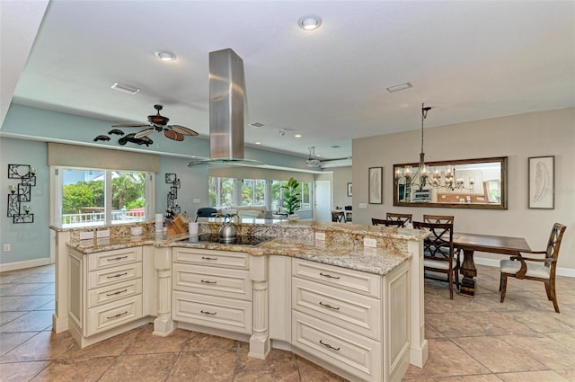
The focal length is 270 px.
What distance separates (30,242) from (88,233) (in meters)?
3.41

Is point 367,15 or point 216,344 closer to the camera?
point 367,15

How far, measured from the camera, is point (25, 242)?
15.7 feet

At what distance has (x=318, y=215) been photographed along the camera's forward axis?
1191cm

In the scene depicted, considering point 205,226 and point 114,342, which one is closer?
point 114,342

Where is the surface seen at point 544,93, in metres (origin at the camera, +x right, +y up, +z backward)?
(3.45, 1.31, -3.58)

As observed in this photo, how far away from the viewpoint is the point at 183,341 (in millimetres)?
2463

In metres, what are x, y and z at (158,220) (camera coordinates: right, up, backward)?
(-1.56, -0.36, -3.23)

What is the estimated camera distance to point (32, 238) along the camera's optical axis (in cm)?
486

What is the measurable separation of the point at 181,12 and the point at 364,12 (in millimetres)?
1344

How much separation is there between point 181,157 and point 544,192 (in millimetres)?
7303

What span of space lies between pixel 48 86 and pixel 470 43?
4742 mm

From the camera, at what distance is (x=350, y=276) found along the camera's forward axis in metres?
1.85

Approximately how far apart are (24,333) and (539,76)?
6078mm

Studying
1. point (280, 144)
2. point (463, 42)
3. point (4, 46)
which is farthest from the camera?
point (280, 144)

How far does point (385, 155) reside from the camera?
6004 millimetres

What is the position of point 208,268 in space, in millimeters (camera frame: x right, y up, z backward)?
(-725, -712, -2463)

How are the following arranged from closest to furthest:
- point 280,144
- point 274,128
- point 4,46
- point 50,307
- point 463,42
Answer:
point 4,46
point 463,42
point 50,307
point 274,128
point 280,144

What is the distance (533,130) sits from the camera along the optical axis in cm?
446

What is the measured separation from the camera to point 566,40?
92.3 inches

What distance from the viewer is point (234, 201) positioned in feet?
27.8

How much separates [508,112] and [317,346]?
4907 millimetres

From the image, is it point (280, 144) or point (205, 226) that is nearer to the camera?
point (205, 226)
